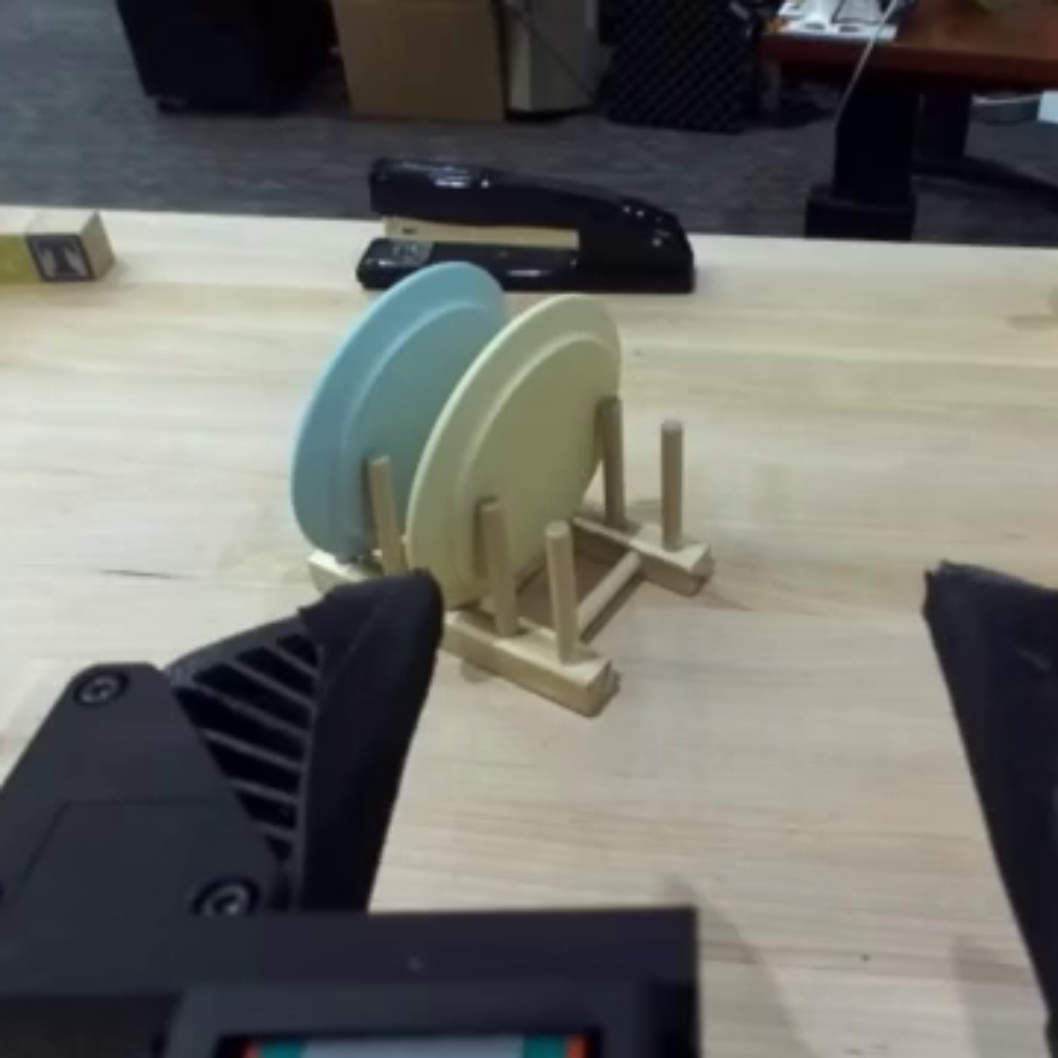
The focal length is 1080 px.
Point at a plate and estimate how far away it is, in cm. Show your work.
Pixel: (433, 321)
Edges: (309, 539), (460, 263)
Size in pixels = sqrt((460 - 309)^2 + (539 - 263)^2) = 315 px
Physical size: about 10.5 cm
Depth = focal length * physical size / size in pixels = 1080 * 10.5 / 315 = 36.0 cm
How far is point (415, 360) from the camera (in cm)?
35.4
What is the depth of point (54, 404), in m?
0.505
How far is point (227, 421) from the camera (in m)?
0.495
